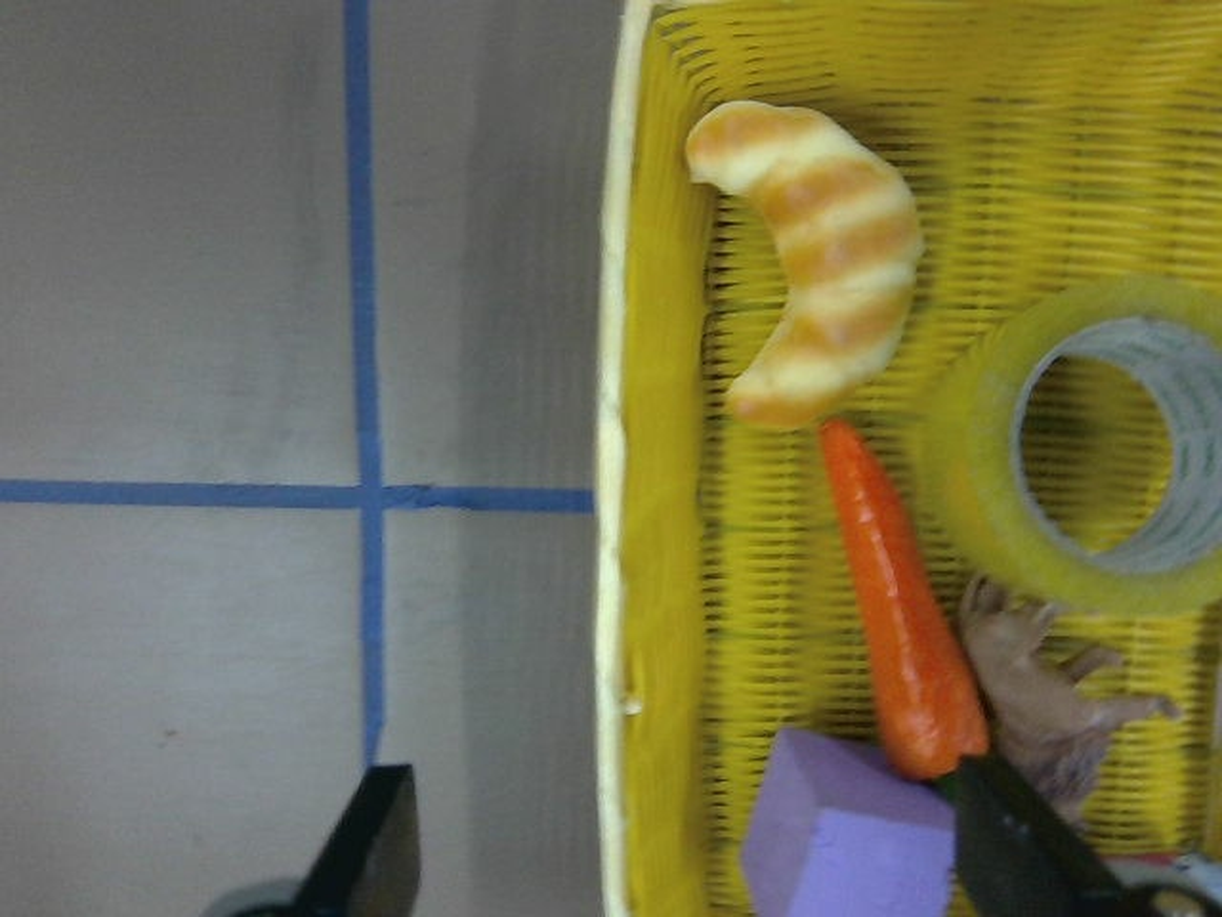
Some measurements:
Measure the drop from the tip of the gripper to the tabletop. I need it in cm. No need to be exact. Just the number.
21
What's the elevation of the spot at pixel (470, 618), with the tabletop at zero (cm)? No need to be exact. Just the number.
0
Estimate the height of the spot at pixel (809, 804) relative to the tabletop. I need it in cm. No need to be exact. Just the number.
6
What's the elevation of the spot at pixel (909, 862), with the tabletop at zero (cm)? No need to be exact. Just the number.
7
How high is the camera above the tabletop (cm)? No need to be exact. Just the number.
35
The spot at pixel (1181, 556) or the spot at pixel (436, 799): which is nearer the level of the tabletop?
spot at pixel (436, 799)
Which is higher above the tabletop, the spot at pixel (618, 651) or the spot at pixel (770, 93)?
spot at pixel (618, 651)
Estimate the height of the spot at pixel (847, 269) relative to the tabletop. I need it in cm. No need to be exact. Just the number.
4
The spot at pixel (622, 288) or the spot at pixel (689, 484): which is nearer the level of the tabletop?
spot at pixel (689, 484)
